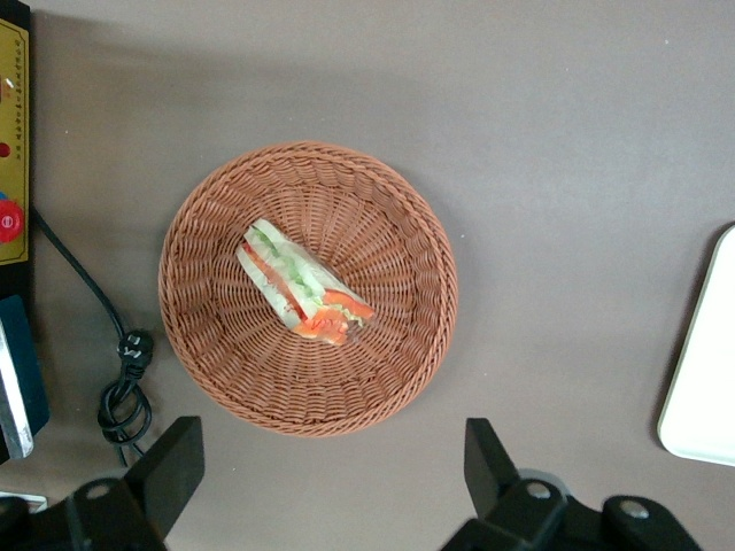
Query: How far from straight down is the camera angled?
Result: About 11 deg.
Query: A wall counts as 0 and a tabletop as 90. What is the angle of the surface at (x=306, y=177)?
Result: About 32 deg.
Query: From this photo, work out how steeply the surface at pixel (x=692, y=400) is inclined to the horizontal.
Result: About 1 deg.
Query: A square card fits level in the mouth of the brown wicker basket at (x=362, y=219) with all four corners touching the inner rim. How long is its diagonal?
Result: About 10.8 inches.
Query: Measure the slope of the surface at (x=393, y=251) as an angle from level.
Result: About 5 deg.
